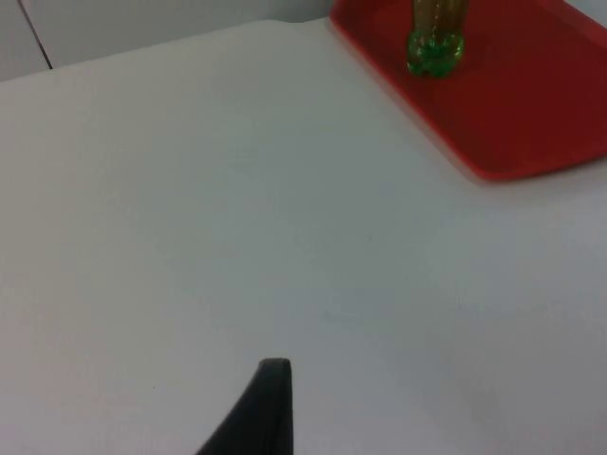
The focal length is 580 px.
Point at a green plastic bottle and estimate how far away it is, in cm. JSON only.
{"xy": [434, 43], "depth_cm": 61.7}
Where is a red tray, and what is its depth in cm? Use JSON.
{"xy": [519, 111], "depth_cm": 59.6}
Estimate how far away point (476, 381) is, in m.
0.416
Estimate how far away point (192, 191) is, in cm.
55.5
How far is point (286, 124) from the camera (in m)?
0.610
